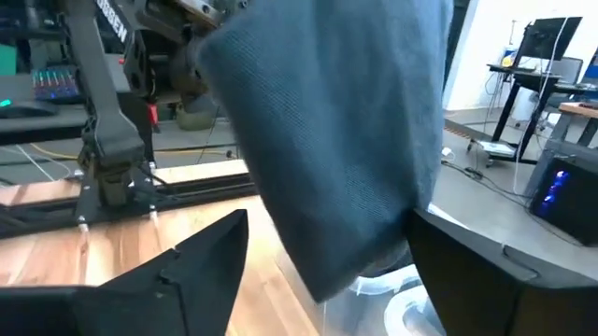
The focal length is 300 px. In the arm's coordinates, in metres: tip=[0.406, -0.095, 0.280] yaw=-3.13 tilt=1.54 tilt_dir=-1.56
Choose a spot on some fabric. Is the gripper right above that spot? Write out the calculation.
Fabric: pixel (322, 68)
Spot straight below the gripper: (333, 219)
Offset right in the picture ≈ -0.009 m
Offset up in the picture ≈ -0.004 m
Picture right, in the arm's axes = (cos(yaw), sin(yaw)) = (cos(-3.13), sin(-3.13)) = (-1.000, -0.012)
Picture up, in the arm's axes = (-sin(yaw), cos(yaw)) = (0.012, -1.000)
Move = offset right · picture right + offset up · picture up = -0.009 · (-1.000, -0.012) + (-0.004) · (0.012, -1.000) = (0.009, 0.004) m
New position = tip + move = (0.406, -0.095) + (0.009, 0.004) = (0.415, -0.091) m
Length of the move = √(0.009² + 0.004²) = 0.010 m
Lined up (within 0.02 m)? 0.010 < 0.02, so yes
